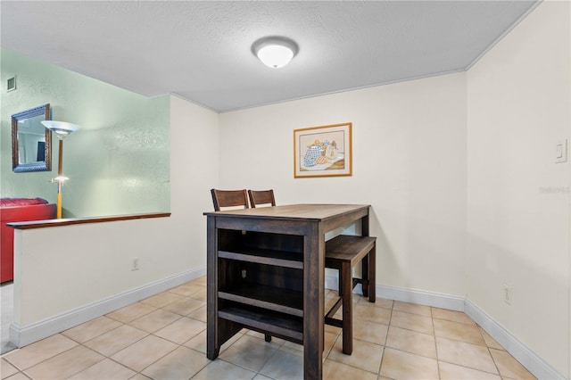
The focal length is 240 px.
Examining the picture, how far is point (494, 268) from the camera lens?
5.99 feet

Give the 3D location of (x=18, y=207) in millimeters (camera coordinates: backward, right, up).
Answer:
(-2957, -3260, -212)

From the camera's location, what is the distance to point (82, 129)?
3.55 m

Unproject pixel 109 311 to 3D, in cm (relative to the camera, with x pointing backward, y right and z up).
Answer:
(-217, -158, -109)

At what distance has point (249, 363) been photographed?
4.93ft

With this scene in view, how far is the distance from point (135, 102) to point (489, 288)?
4036 mm

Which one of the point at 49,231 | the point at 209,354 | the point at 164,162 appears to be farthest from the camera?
the point at 164,162

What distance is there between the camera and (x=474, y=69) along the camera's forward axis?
2064 mm

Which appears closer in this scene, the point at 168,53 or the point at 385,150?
the point at 168,53

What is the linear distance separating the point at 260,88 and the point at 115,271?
7.54 ft

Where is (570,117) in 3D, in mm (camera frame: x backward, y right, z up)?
(-1223, 1438, 367)

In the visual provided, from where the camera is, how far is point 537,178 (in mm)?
1433

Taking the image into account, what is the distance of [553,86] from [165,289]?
11.6ft

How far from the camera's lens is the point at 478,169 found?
2.01 m

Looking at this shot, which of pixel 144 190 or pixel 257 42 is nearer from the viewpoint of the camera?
pixel 257 42

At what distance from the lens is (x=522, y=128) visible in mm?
1551

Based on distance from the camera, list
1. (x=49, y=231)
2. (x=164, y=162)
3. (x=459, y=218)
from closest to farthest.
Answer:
(x=49, y=231)
(x=459, y=218)
(x=164, y=162)

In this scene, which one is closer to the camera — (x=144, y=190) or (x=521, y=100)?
(x=521, y=100)

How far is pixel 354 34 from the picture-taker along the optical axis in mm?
1713

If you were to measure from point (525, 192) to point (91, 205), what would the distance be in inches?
186

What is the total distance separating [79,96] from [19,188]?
238 centimetres

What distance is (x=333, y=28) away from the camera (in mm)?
1641

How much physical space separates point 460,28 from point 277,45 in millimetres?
1261
